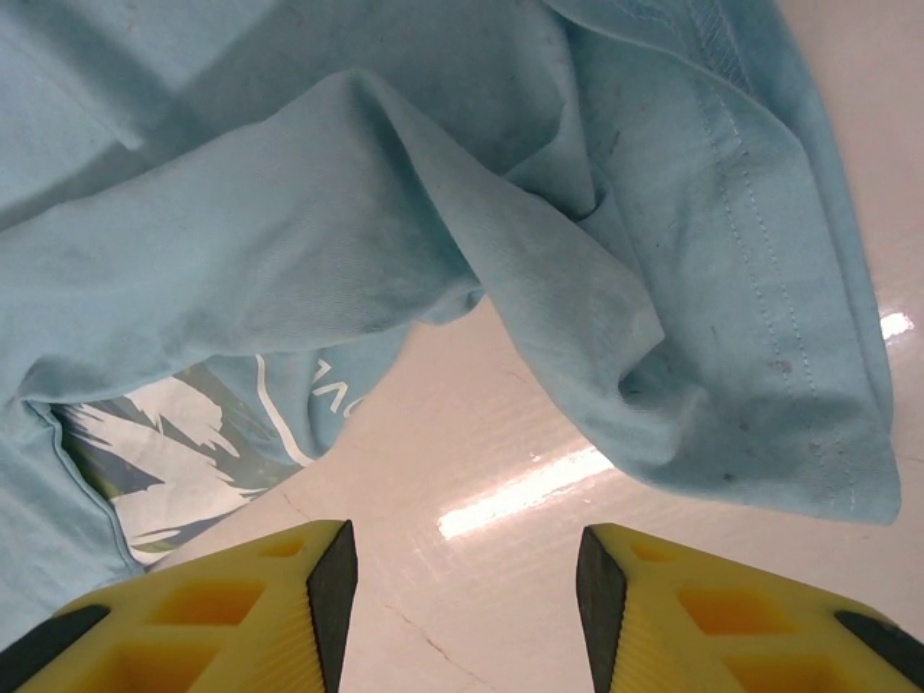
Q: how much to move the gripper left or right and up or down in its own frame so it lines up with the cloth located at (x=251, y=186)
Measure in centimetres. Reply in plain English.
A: To line the gripper up with the cloth located at (x=251, y=186) in its own frame, it should move 5.9 cm to the left and 4.2 cm up.
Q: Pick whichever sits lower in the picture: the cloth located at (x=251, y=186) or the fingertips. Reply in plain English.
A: The fingertips are lower in the picture.
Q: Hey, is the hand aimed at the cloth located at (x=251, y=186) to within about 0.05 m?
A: no
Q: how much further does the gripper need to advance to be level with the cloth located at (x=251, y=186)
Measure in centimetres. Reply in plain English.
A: The forward distance from the fingertips along the gripper's axis to the cloth located at (x=251, y=186) is 8.8 cm.
